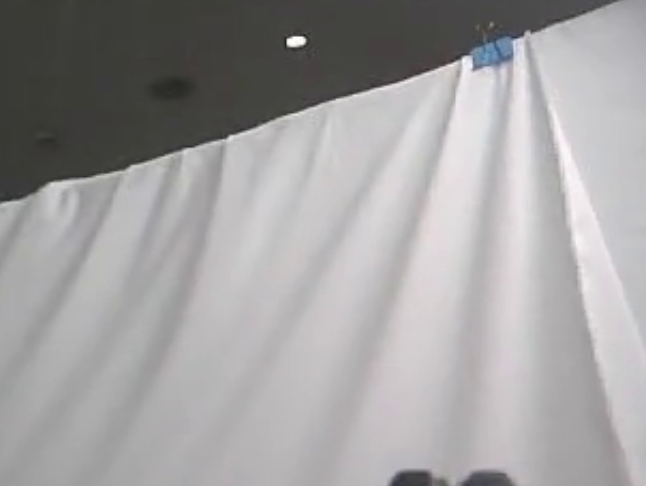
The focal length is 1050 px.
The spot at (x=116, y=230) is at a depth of 1.32 m.
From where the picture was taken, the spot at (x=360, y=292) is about 1.19 m away.
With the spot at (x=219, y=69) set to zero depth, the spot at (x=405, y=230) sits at -0.63 m.
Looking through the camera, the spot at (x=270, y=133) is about 1.30 m away.
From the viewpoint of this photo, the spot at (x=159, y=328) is 1.27 m away.
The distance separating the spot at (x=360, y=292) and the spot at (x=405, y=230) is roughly 0.09 m.
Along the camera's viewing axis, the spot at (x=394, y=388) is 1.15 m out.
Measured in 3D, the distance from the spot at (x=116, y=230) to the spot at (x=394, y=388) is 0.40 m.
